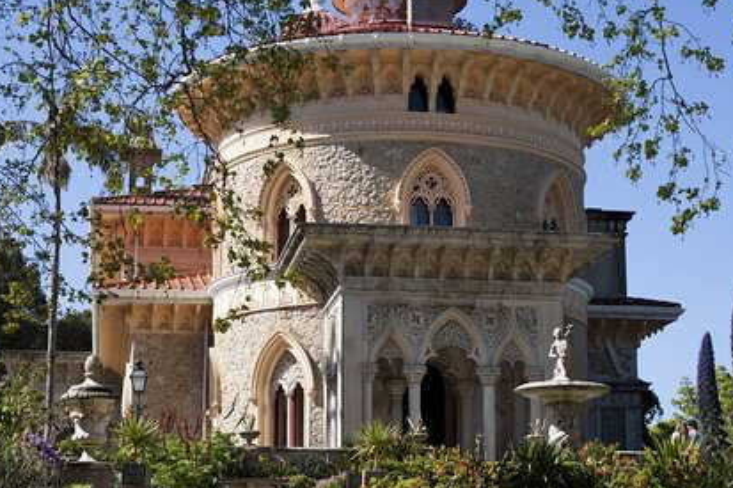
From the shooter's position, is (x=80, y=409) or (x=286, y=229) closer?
(x=80, y=409)

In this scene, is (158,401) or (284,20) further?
(158,401)

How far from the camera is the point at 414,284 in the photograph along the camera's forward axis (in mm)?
27003

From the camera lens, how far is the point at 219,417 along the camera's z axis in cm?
3145

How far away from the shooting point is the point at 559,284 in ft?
89.9

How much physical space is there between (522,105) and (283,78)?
18514 mm

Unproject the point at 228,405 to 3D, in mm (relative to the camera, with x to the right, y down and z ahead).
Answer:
(-2956, 3448, 30672)

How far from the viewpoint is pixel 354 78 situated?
94.6ft

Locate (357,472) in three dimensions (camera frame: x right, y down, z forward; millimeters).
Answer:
(-130, 3406, 21347)

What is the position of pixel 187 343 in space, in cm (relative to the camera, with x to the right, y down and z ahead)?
(-421, 233, 3375)

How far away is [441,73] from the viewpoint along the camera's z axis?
28.9m

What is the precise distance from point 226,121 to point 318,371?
56.9 ft

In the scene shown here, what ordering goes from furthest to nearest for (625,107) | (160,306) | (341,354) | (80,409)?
(160,306), (341,354), (80,409), (625,107)

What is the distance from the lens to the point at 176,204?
42.0 ft

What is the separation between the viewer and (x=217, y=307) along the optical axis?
32.4 metres

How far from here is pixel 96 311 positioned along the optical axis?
3655cm

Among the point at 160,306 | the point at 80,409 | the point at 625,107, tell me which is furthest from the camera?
the point at 160,306

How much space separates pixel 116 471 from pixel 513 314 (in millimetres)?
9668

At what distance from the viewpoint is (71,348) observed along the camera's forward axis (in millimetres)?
59166

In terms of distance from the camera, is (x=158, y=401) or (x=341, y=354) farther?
(x=158, y=401)

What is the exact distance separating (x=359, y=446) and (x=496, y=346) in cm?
481

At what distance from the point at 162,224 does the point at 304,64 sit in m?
23.4

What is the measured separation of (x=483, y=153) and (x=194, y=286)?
26.7 ft
